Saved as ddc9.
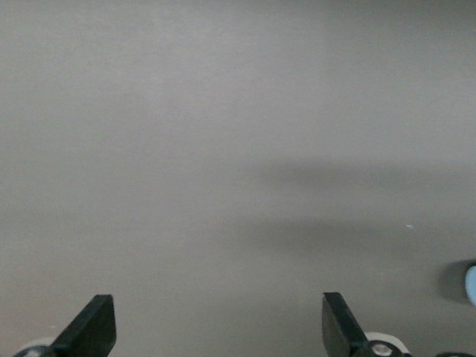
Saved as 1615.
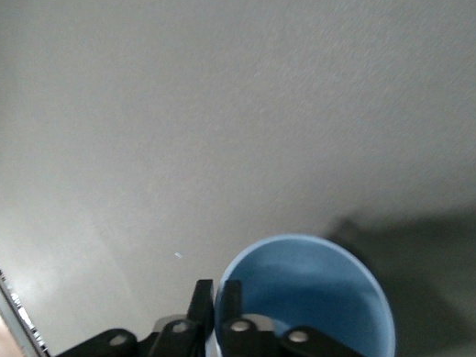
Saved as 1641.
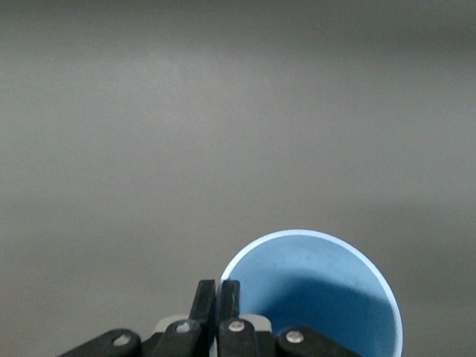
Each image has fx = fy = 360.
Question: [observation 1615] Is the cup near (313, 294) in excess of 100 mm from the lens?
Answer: Yes

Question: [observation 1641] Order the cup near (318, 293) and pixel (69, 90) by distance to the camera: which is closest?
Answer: I'd say the cup near (318, 293).

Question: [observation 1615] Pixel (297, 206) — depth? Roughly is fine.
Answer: It's roughly 206 mm from the lens.

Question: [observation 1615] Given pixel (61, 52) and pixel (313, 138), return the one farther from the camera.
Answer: Pixel (61, 52) is more distant.

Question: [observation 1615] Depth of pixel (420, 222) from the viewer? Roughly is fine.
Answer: It's 161 mm away.

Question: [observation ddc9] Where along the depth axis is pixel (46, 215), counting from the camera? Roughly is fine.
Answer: It's about 506 mm away.

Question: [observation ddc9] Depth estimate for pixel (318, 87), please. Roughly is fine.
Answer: Somewhere near 445 mm.

